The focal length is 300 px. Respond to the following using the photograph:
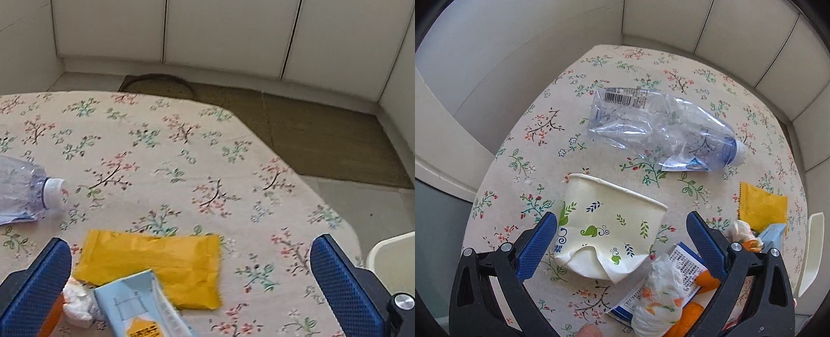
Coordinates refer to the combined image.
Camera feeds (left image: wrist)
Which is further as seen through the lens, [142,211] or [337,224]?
[337,224]

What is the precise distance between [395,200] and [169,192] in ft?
2.423

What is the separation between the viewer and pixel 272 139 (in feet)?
2.858

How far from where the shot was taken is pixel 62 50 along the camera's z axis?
92.8cm

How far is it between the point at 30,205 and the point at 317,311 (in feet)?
0.990

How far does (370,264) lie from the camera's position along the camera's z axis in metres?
0.286

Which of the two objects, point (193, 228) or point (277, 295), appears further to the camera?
point (193, 228)

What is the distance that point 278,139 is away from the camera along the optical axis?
2.863ft

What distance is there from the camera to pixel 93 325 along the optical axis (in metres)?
0.216

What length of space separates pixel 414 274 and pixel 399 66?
771 mm

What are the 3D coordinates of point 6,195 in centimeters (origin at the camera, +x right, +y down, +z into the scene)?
(-21.3, 3.1, 26.5)

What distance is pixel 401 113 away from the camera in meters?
0.841

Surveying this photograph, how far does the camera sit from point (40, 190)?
10.19 inches

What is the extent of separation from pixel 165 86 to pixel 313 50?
0.520m

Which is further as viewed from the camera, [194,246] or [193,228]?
[193,228]

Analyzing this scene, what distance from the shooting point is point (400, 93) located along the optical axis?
850 mm

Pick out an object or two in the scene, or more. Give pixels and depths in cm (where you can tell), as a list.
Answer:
- floral table (120, 138): 37.2 cm
- yellow packet (159, 264)

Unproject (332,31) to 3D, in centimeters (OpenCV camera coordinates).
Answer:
(40.7, -43.4, 83.2)
